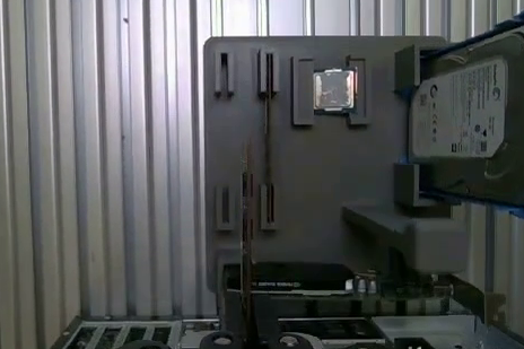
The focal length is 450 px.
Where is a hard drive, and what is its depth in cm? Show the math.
Position in the image: (473, 121)
Edges: (489, 201), (494, 37)
Apparent span = √((494 - 489)² + (201 - 37)²) = 164 px
True span ≈ 9.8 cm
Distance = focal length × true span / apparent span = 450 × 9.8 / 164 = 26.9 cm
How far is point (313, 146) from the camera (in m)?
0.373
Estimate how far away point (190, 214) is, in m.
0.383
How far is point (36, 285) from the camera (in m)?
0.385
